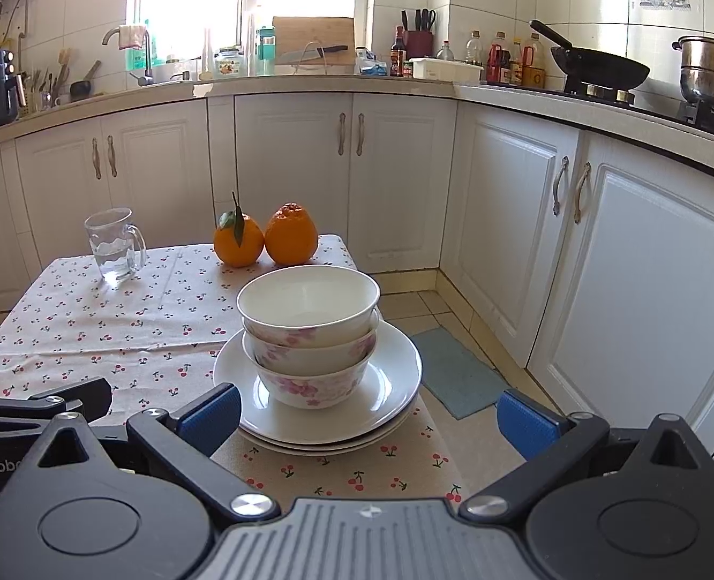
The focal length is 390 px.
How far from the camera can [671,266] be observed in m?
0.557

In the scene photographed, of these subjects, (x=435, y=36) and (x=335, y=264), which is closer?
(x=335, y=264)

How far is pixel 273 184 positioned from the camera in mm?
1278

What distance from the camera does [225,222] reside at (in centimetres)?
54.3

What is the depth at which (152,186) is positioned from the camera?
1.172 metres

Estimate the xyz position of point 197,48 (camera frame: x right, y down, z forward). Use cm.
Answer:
(-70.2, -105.0, 140.4)

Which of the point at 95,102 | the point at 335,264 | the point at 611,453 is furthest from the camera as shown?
the point at 95,102

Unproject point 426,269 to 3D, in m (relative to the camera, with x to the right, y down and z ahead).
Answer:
(0.277, -0.082, 1.585)

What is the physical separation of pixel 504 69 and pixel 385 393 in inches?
59.86

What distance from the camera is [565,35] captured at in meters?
1.208

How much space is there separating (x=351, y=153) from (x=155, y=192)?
67.4 centimetres

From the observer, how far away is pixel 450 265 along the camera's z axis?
1492 millimetres

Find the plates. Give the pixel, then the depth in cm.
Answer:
(400, 380), 33.7 cm

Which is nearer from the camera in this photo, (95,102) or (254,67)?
(95,102)

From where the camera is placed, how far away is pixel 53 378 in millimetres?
348

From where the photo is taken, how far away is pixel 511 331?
1.119 meters

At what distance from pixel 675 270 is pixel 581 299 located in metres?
0.282

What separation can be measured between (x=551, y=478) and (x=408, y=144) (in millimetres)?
1362
